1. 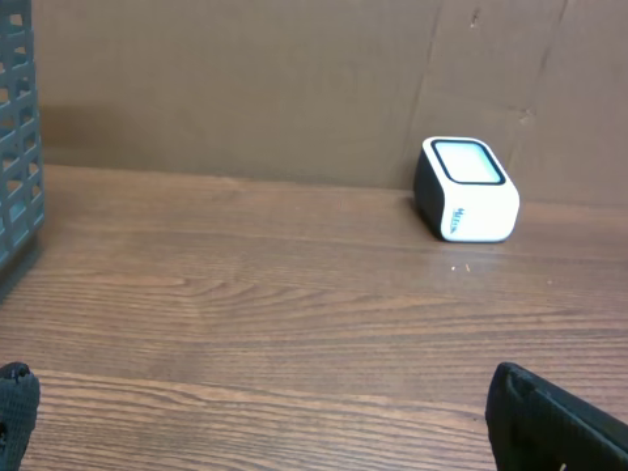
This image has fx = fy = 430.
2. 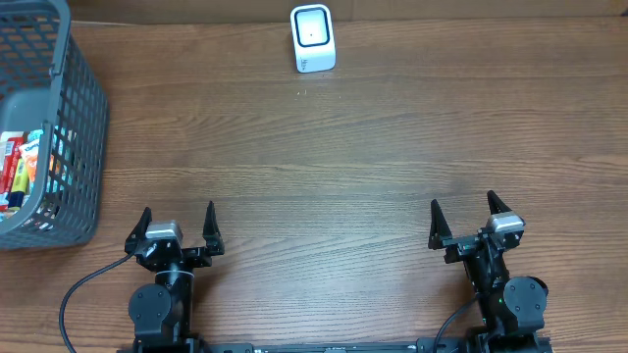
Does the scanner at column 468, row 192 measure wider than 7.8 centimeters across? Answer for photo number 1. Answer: Yes
